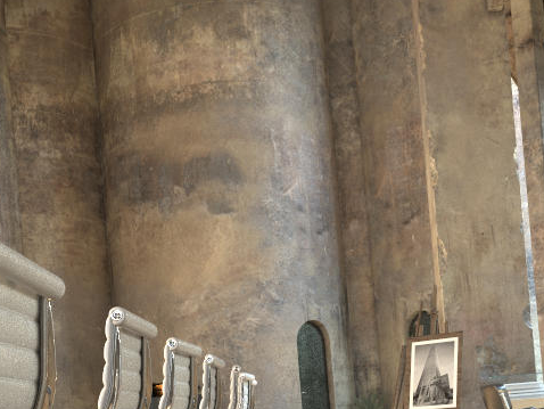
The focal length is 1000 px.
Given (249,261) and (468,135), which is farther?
(249,261)

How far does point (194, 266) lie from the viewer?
19.8 metres

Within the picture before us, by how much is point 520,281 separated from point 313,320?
7740 millimetres

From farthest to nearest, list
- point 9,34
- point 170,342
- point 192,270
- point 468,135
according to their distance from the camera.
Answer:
point 9,34
point 192,270
point 468,135
point 170,342

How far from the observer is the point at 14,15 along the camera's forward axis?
21.3 meters

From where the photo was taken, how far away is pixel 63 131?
2132 centimetres

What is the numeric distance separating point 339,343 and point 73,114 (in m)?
7.36

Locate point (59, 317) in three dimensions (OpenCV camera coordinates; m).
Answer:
(-4.33, 2.26, 20.25)

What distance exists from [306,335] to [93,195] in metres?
5.51

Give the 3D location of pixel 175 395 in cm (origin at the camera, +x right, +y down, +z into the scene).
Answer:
(-31, 61, 317)

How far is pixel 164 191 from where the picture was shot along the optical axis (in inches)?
797

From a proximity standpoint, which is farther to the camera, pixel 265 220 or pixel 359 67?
pixel 359 67

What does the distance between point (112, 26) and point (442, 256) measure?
1101 centimetres

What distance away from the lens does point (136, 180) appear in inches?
814

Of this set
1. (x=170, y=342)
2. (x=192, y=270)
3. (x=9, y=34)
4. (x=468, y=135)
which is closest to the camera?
(x=170, y=342)

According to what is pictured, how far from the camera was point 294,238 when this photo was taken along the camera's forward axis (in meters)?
20.2

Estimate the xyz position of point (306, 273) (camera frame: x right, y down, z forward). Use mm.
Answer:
(699, 1386, 20222)

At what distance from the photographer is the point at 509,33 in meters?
15.7

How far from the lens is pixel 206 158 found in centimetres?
2014

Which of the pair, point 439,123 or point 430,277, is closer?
point 439,123

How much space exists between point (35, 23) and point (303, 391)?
933 cm

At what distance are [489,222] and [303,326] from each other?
7.70 m

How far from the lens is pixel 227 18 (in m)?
20.8
